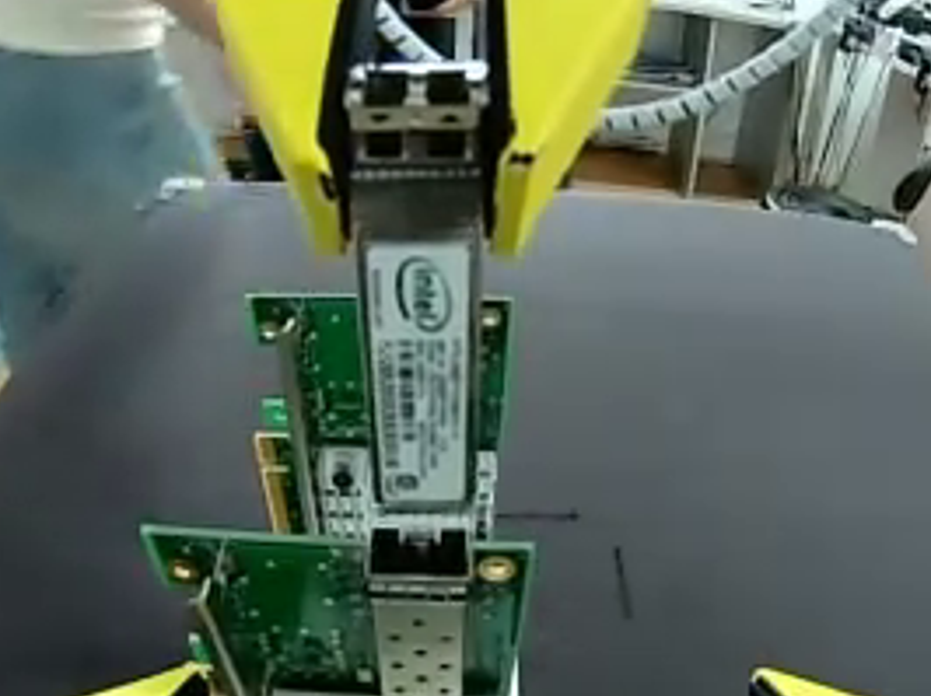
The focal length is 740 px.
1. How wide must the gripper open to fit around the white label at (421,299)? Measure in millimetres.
About 15 millimetres across.
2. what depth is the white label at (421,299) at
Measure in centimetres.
Looks like 10 centimetres.
